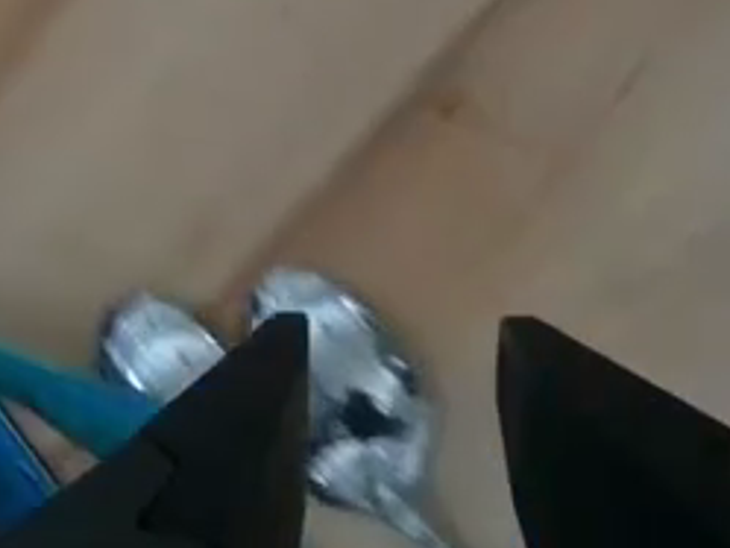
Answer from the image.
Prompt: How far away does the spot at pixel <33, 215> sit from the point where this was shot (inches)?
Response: roughly 8.1 inches

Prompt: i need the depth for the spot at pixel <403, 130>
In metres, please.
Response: roughly 0.193 metres

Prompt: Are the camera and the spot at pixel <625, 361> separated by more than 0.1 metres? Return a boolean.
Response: true

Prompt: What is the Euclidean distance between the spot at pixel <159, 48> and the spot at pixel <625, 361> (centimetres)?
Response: roughly 11.6 centimetres

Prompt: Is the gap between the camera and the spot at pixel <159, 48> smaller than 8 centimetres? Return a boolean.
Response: false

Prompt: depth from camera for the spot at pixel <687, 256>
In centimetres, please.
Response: roughly 18.9 centimetres

